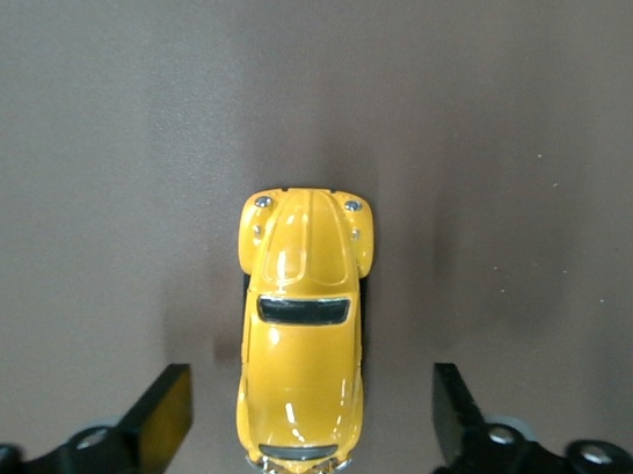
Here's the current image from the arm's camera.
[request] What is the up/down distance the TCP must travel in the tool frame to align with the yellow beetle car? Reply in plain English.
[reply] That's 27 mm up, gripper frame.
